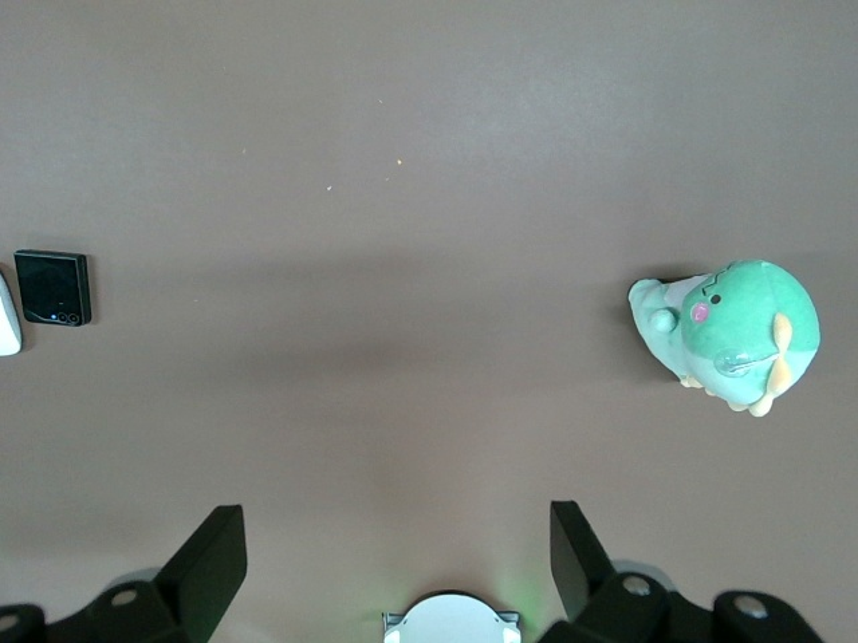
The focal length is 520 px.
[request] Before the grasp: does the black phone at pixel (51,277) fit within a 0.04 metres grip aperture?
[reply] no
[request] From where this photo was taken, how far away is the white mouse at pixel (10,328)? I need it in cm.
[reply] roughly 60.3 centimetres
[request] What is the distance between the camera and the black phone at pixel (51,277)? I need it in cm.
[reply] roughly 58.6 centimetres
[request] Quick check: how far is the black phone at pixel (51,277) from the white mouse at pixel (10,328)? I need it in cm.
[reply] roughly 8.6 centimetres
